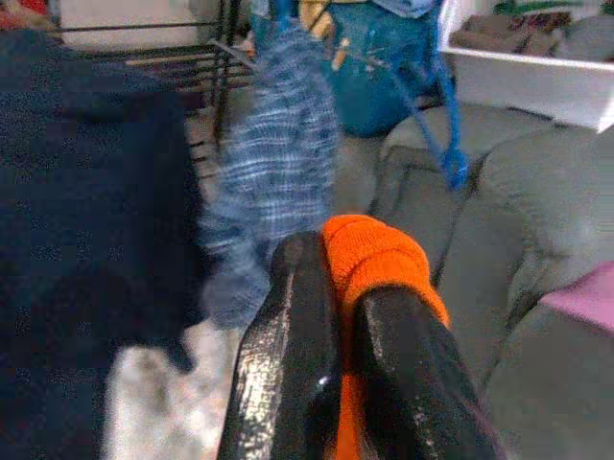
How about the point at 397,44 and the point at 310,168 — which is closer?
the point at 310,168

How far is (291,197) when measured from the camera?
0.31 meters

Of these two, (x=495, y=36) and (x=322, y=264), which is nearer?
(x=322, y=264)

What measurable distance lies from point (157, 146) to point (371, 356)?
0.36m

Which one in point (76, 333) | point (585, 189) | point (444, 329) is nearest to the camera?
point (444, 329)

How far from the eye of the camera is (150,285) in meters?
0.39

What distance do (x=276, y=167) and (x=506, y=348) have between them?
570mm

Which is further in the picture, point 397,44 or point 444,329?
point 397,44

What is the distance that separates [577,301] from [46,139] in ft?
2.10

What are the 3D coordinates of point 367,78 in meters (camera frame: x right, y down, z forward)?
(0.122, -0.320, 0.822)

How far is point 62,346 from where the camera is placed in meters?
0.29

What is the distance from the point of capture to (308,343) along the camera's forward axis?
62 mm

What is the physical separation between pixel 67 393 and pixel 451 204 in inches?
25.42

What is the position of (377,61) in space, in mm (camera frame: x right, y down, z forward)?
(138, -344, 796)

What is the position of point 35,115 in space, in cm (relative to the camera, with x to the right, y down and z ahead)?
(-18.2, -7.6, 25.7)

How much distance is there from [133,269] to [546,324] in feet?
1.87

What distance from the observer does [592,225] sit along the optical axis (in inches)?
21.91

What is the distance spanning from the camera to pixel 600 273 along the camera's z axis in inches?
22.80

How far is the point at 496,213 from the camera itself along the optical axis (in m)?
0.63

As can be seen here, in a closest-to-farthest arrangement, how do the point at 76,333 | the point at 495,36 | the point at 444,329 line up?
the point at 444,329
the point at 76,333
the point at 495,36

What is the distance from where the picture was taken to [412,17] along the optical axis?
2.632 ft

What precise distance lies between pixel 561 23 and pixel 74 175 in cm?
85.3

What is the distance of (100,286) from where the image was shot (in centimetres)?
32.1
